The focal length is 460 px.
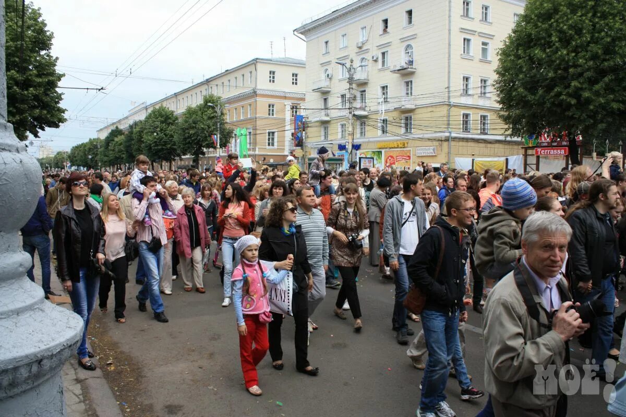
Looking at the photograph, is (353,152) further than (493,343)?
Yes

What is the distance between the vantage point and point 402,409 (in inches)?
163

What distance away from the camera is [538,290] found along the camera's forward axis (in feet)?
7.57

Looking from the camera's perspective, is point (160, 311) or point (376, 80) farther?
point (376, 80)

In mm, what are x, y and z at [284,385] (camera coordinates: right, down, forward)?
(-284, 1775, 4621)

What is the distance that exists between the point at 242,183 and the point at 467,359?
28.8 ft

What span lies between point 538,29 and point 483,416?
27.6 metres

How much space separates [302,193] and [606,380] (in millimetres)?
3834

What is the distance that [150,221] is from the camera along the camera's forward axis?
6848 millimetres

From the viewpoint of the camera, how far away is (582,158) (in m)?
28.8

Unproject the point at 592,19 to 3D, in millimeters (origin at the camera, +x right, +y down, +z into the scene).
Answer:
(14725, -9977, 24328)

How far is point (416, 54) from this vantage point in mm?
39000

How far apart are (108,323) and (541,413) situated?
5828 millimetres

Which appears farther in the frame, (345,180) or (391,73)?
(391,73)

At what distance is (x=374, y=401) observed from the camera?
14.1 ft

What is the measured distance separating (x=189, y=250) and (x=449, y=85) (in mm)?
33003

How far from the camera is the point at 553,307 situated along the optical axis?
7.79ft

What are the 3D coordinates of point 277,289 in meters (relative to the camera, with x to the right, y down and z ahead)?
(-0.37, 0.82, 4.73)

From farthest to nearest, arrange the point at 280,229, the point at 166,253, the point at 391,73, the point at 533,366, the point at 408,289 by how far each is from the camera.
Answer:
the point at 391,73 > the point at 166,253 > the point at 408,289 > the point at 280,229 > the point at 533,366

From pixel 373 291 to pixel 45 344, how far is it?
6.92 meters

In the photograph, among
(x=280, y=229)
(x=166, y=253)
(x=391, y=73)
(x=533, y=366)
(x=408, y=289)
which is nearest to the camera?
(x=533, y=366)

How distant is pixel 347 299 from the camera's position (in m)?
6.16

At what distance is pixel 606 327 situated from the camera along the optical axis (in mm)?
4660
